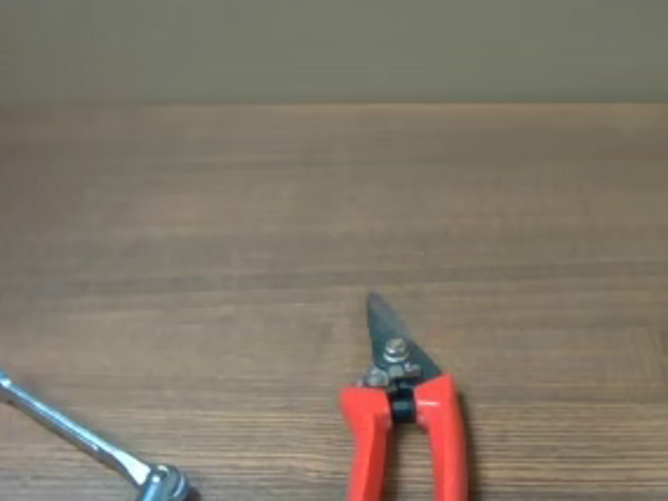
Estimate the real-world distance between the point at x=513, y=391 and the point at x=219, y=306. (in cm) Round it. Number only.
17

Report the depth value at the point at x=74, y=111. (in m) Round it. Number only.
0.68

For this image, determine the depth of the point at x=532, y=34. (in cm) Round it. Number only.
58

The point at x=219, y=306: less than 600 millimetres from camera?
Yes.

